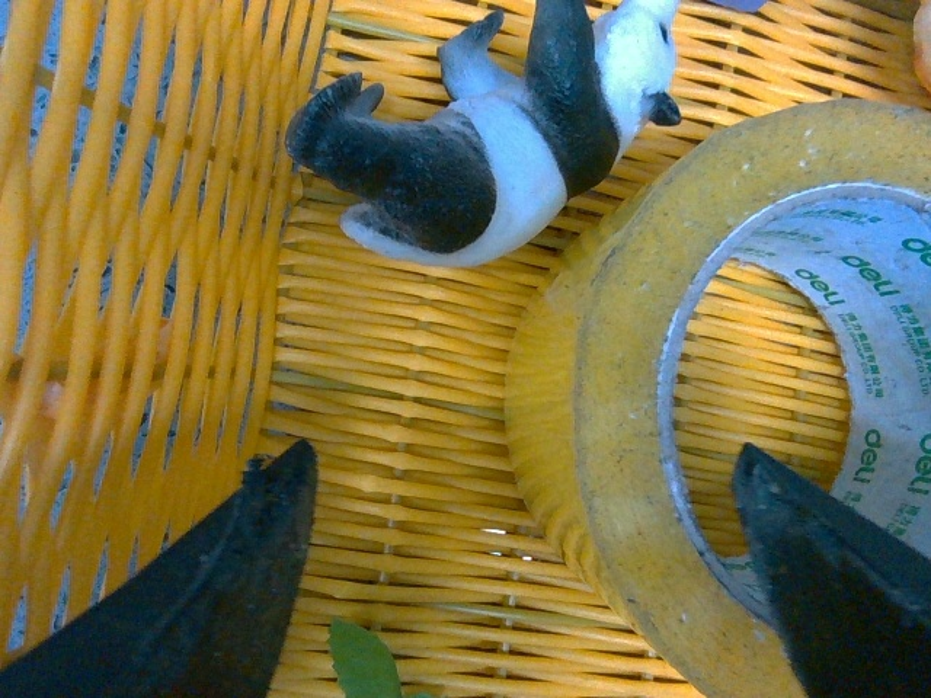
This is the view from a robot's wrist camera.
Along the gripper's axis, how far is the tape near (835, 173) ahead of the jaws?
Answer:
0.023 m
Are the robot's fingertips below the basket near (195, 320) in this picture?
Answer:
yes
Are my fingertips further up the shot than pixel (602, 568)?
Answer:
yes
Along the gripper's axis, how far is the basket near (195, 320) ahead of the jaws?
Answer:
0.021 m
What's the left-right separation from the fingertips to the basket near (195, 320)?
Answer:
0.062 m to the left
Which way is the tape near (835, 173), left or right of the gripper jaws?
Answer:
right
